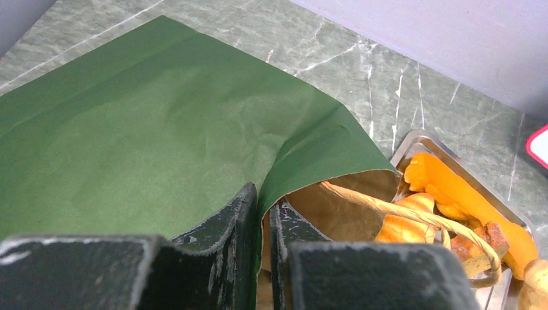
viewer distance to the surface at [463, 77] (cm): 51.2
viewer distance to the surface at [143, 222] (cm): 23.8
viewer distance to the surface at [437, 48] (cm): 47.8
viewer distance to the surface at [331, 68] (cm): 44.1
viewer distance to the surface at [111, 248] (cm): 3.4
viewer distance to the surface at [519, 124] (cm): 52.0
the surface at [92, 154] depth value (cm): 25.4
